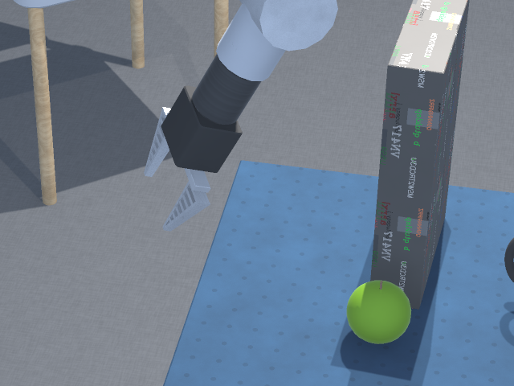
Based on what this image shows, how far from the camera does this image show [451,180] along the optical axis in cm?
305.3

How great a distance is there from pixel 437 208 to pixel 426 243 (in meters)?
0.077

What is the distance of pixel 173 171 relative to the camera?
3.060 metres

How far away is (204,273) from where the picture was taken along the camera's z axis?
5.632 feet

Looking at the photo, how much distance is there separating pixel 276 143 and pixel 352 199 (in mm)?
1320

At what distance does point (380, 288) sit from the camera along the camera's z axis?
1598 millimetres

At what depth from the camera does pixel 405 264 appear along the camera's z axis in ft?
5.383

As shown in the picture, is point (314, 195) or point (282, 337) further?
point (314, 195)

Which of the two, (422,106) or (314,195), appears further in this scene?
(314,195)

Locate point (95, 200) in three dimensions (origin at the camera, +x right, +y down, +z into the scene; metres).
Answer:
(-0.316, 0.015, 2.974)

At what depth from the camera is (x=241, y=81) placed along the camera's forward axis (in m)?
1.200

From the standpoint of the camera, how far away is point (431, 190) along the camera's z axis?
157.7 centimetres

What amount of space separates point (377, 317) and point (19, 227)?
1438 mm

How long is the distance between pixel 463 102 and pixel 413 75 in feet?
5.947

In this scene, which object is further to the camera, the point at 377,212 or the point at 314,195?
the point at 314,195

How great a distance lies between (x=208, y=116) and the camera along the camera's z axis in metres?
1.223

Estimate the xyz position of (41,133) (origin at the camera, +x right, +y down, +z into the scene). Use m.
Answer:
(-0.405, -0.111, 2.863)

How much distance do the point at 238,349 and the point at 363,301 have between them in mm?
142

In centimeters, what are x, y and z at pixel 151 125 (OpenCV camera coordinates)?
(-22.2, -14.1, 319.5)

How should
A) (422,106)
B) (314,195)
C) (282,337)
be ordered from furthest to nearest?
1. (314,195)
2. (282,337)
3. (422,106)

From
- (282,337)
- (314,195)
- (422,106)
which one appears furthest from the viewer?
(314,195)

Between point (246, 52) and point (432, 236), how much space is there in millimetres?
563

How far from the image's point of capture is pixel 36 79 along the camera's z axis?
2794 mm
